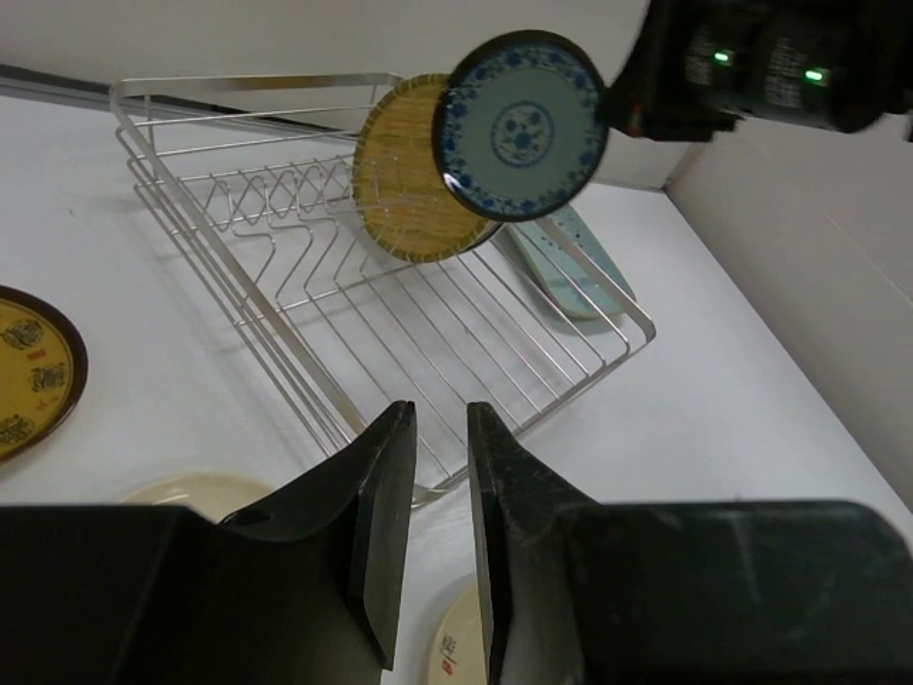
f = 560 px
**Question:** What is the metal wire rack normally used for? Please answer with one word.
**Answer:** Drying

**Question:** How far is the tan plate at pixel (407, 171) laterally from where the fingertips are (cm)? Format: JSON Use signs: + is right.
**Answer:** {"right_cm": -4.5}

**Question:** How far forward of the tool tip is the tan plate at pixel (407, 171), along the tool axis (cm)? Format: JSON
**Answer:** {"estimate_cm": 39.6}

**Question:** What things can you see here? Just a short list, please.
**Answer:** Plates, a metal dish rack, robot grippers, a white table

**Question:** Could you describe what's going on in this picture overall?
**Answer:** A dark robotic arm at the upper right holds a round decorated item over a wire frame on a white surface, where another round piece already stands. More round dishes lie around the frame, and a pair of black gripper fingers reaches in from the bottom edge.

